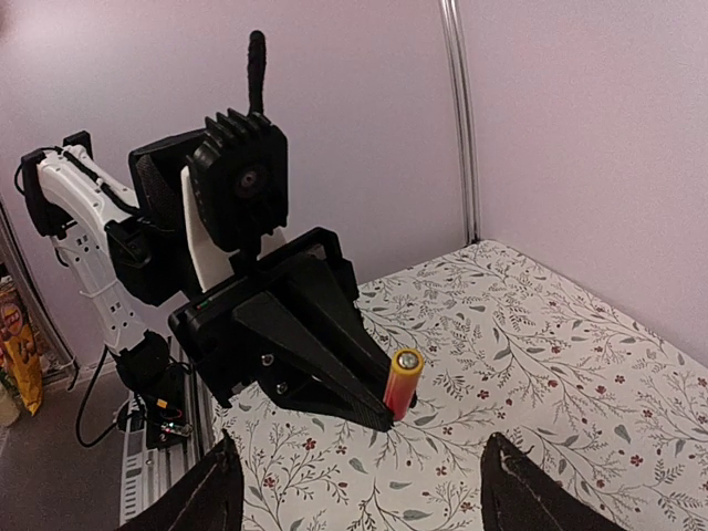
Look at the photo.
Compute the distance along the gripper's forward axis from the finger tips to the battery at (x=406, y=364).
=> Approximately 3.2 cm
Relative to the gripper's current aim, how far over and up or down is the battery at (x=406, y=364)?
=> Right by 1.6 cm / up by 0.6 cm
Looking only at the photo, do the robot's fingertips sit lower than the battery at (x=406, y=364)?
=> Yes
